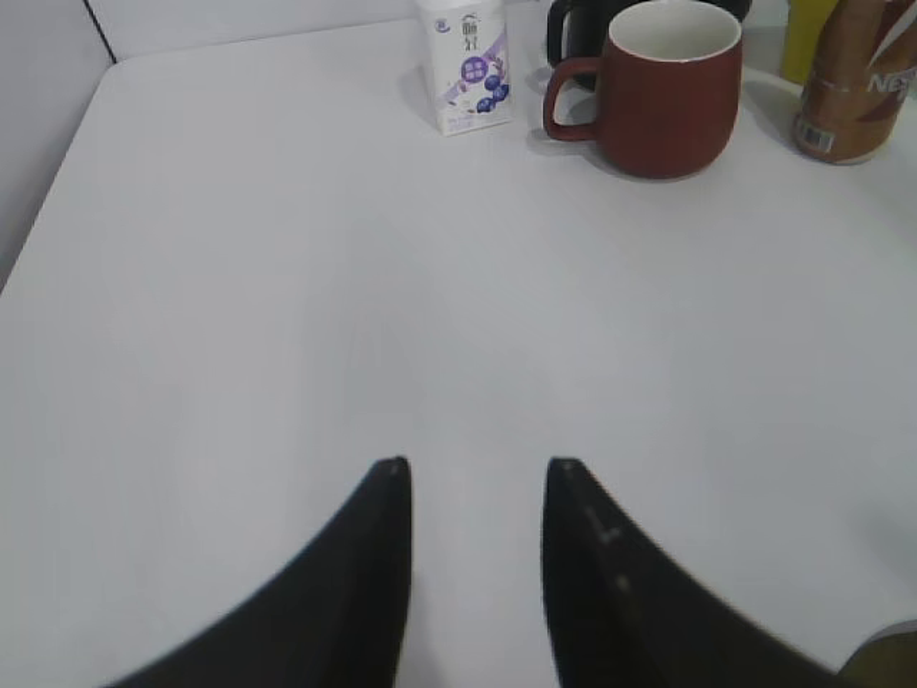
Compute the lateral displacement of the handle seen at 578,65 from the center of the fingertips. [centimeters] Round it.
Right 7 cm

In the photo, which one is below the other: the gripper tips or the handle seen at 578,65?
The gripper tips

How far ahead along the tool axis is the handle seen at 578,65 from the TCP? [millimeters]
366 mm

